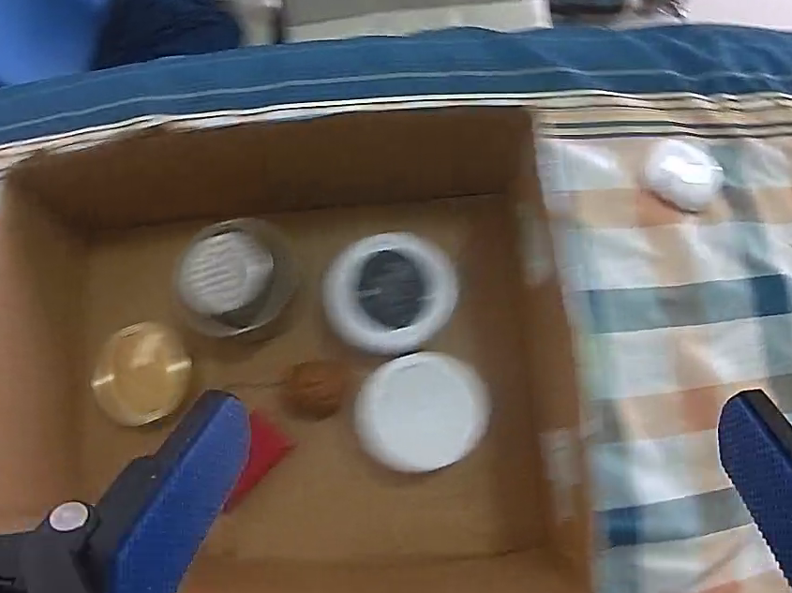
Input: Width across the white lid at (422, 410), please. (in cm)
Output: 8 cm
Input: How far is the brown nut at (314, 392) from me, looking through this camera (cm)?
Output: 33 cm
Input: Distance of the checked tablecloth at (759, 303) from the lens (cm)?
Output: 37 cm
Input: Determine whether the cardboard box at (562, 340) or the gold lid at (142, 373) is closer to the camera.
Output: the cardboard box
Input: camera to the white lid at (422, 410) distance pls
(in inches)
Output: 12 in
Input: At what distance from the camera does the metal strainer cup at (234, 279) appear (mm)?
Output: 309 mm
